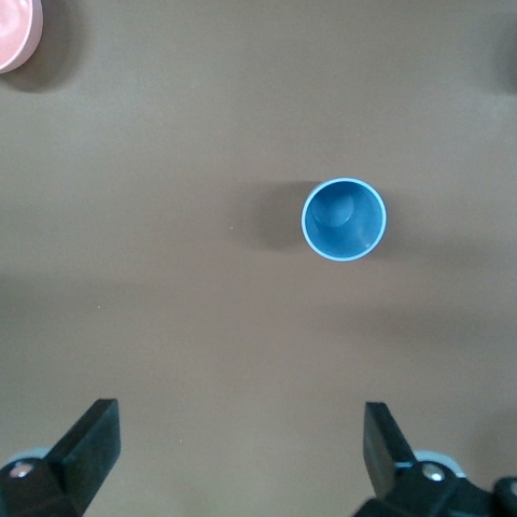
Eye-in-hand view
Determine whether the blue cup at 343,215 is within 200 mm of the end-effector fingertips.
No.

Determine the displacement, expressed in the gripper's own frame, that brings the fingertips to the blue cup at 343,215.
Right by 96 mm; up by 73 mm; forward by 339 mm.

